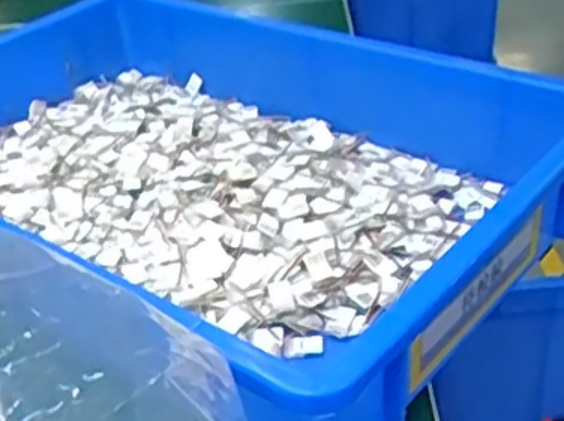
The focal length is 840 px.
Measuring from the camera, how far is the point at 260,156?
0.552m

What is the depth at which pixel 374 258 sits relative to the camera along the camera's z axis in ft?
1.542

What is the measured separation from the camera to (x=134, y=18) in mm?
707

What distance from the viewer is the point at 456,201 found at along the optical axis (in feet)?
1.716

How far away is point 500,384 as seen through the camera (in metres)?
0.997

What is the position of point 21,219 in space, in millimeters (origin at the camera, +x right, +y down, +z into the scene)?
(-167, 6, 544)

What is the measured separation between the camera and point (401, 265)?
18.45 inches

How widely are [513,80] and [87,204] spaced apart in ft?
0.926

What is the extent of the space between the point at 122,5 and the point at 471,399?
615 mm

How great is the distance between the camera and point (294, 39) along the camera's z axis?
0.597 metres

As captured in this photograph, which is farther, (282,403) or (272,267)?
(272,267)

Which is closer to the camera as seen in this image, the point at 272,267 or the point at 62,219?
the point at 272,267

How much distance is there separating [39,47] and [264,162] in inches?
9.14

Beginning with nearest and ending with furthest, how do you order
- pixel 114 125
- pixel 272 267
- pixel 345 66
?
1. pixel 272 267
2. pixel 345 66
3. pixel 114 125

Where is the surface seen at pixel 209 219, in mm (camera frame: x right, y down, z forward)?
(-42, 5, 491)

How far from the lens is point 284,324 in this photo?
434mm

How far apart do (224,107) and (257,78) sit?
44mm

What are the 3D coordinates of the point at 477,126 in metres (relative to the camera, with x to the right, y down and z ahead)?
(0.130, -0.055, 0.559)

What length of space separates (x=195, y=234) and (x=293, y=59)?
17.3cm

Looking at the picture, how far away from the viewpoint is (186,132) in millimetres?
615

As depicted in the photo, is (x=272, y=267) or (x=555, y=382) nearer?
(x=272, y=267)

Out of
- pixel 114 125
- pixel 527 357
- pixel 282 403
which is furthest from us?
pixel 527 357

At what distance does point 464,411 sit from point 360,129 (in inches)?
20.86
